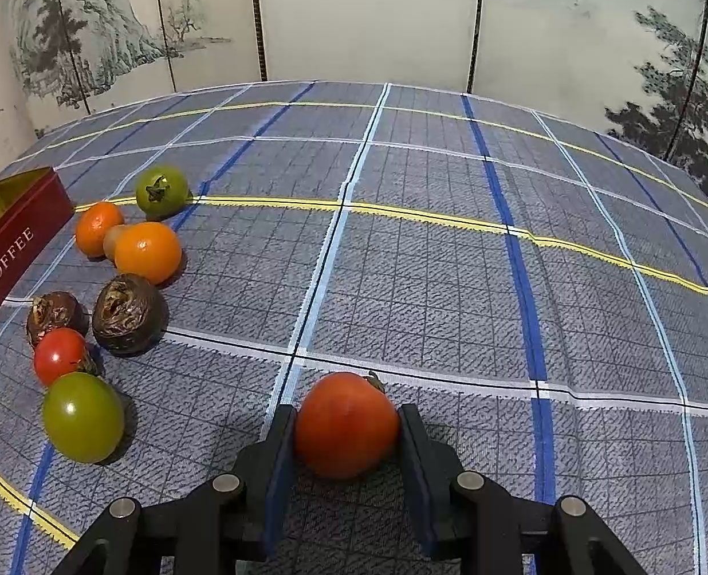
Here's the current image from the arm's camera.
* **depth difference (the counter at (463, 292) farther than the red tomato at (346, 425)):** 72 millimeters.
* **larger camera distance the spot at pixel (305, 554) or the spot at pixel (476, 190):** The spot at pixel (476, 190).
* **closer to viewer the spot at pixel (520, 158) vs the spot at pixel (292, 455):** The spot at pixel (292, 455).
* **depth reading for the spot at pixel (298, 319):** 156 millimeters.
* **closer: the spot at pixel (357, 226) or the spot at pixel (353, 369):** The spot at pixel (353, 369).
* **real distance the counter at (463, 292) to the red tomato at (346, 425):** 99 millimeters.
